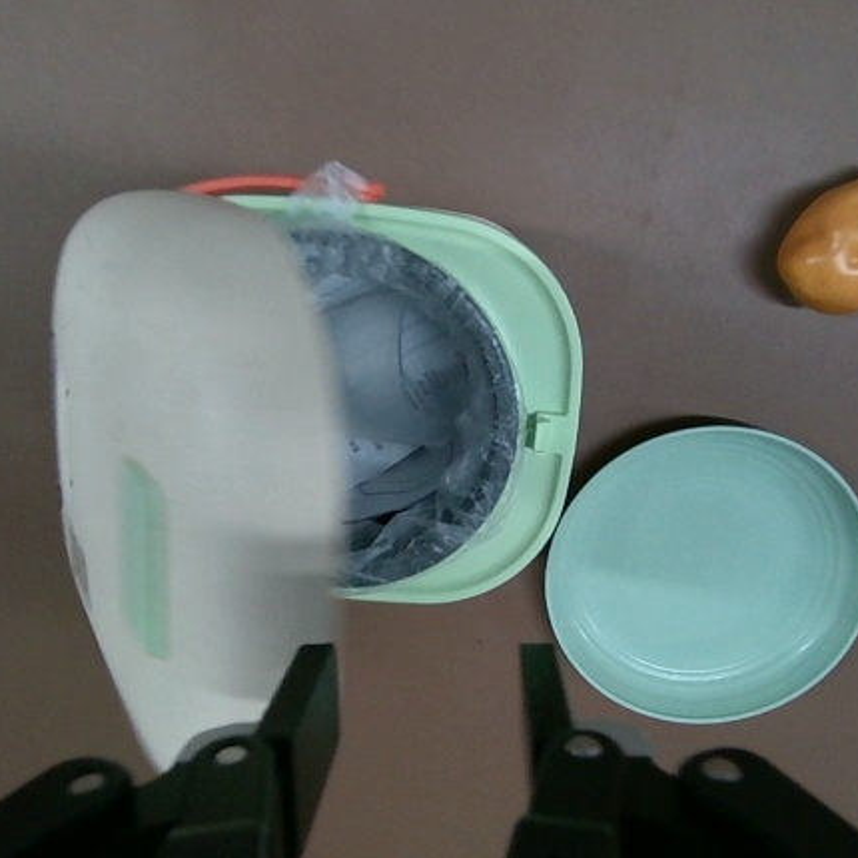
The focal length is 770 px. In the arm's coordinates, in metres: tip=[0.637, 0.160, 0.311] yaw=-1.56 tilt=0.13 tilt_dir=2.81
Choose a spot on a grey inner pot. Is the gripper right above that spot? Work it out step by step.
Grey inner pot: pixel (414, 418)
Going straight down, the gripper lands at: (472, 451)
Offset right in the image ≈ -0.022 m
Offset up in the image ≈ 0.011 m
Image right, in the arm's axes = (cos(yaw), sin(yaw)) = (cos(-1.56), sin(-1.56)) = (0.011, -1.000)
Image up, in the arm's axes = (-sin(yaw), cos(yaw)) = (1.000, 0.011)
Move = offset right * image right + offset up * image up = -0.022 * (0.011, -1.000) + 0.011 * (1.000, 0.011) = (0.011, 0.022) m
Target = tip + move = (0.637, 0.160) + (0.011, 0.022) = (0.648, 0.182) m
Length of the move = sqrt(0.011^2 + 0.022^2) = 0.025 m
Lined up (within 0.02 m)? 0.025 >= 0.02, so no
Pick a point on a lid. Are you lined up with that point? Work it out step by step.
Lid: pixel (194, 497)
Going straight down, the gripper lands at: (472, 451)
Offset right in the image ≈ -0.060 m
Offset up in the image ≈ 0.023 m, ignoring height (the point only appears below the landing spot because of the viewpoint)
Image right, in the arm's axes = (cos(yaw), sin(yaw)) = (cos(-1.56), sin(-1.56)) = (0.011, -1.000)
Image up, in the arm's axes = (-sin(yaw), cos(yaw)) = (1.000, 0.011)
Move = offset right * image right + offset up * image up = -0.060 * (0.011, -1.000) + 0.023 * (1.000, 0.011) = (0.022, 0.060) m
Target = tip + move = (0.637, 0.160) + (0.022, 0.060) = (0.659, 0.220) m
Length of the move = sqrt(0.022^2 + 0.060^2) = 0.064 m
Lined up (within 0.02 m)? 0.064 >= 0.02, so no
